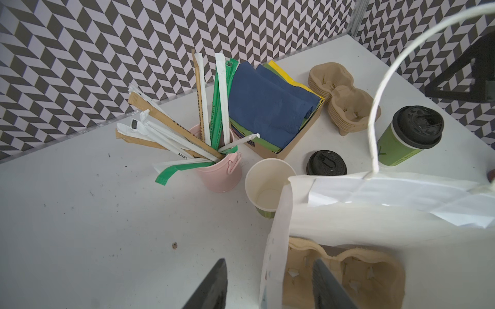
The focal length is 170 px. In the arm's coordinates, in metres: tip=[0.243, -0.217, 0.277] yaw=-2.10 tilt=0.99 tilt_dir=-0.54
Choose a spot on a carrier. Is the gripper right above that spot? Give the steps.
Carrier: at (348, 275)
Where the gripper would land: (262, 264)
Offset right in the image ≈ 0.146 m
Offset up in the image ≈ -0.008 m
Image right, in the arm's axes = (cos(yaw), sin(yaw)) = (cos(-2.10), sin(-2.10)) = (-0.505, -0.863)
Image up, in the arm's axes = (-sin(yaw), cos(yaw)) = (0.863, -0.505)
Move = offset right × image right + offset up × image up = 0.146 × (-0.505, -0.863) + (-0.008) × (0.863, -0.505) = (-0.081, -0.122) m
Goal = tip + move = (0.243, -0.217) + (-0.081, -0.122) = (0.162, -0.339) m
Length of the move = √((-0.081)² + (-0.122)²) = 0.146 m
Lined up (within 0.02 m)? 0.146 ≥ 0.02, so no
